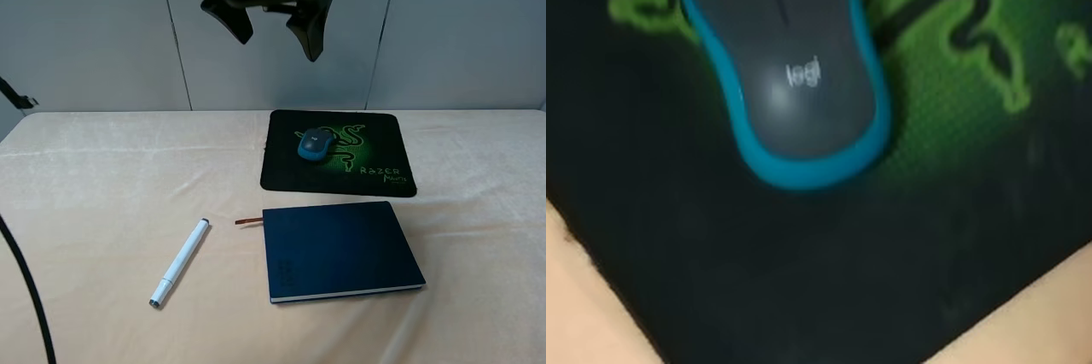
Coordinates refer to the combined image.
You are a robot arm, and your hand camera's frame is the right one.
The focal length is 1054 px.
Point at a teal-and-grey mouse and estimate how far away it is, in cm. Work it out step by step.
Position in the image: (788, 53)
Opposite edges: (715, 71), (867, 27)
Size in pixels = √((867 − 715)² + (71 − 27)²) = 158 px
Real size ≈ 5.2 cm
Depth = focal length × real size ÷ size in pixels = 1054 × 5.2 ÷ 158 = 34.7 cm
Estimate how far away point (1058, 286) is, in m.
0.39
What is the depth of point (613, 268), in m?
0.39
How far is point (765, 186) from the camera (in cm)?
38.2
